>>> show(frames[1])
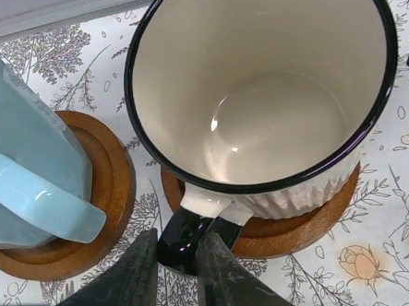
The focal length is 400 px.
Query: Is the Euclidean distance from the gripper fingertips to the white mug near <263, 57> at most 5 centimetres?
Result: No
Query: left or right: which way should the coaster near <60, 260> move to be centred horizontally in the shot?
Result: Right
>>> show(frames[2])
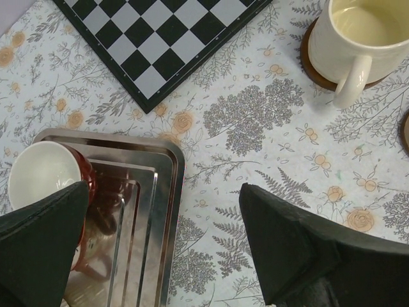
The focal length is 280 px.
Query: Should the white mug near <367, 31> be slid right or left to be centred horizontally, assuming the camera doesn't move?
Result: Left
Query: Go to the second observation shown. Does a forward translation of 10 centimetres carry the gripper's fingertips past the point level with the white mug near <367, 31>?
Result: No
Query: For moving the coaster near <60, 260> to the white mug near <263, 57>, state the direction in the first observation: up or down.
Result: Up
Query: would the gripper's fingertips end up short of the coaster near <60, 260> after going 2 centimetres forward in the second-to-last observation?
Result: Yes
